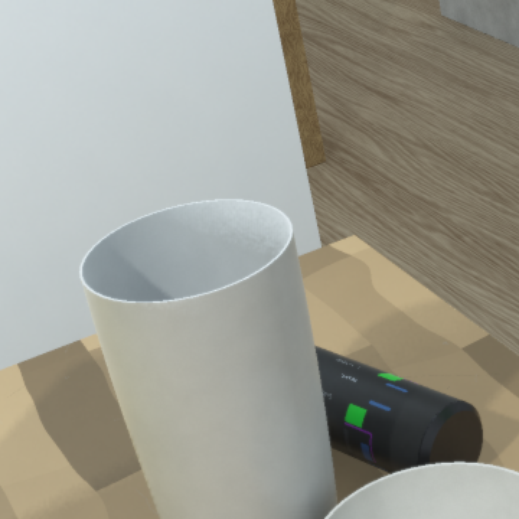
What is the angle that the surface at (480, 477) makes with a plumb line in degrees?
7 deg

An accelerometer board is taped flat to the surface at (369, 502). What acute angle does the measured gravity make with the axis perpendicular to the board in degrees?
82 deg

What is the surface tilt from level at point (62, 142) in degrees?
90 deg

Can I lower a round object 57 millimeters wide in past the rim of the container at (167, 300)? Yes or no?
yes

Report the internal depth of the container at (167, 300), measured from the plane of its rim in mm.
181 millimeters

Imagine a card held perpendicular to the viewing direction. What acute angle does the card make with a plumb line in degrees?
26 deg

